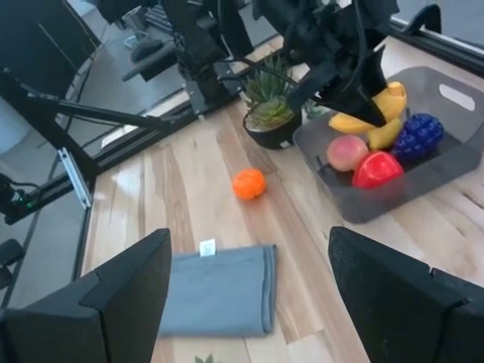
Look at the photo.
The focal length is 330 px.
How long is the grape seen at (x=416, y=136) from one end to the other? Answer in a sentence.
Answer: It measures roughly 61 mm.
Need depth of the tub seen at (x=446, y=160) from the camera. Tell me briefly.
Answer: Looks like 362 mm.
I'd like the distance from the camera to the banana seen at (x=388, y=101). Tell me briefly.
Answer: Looks like 365 mm.
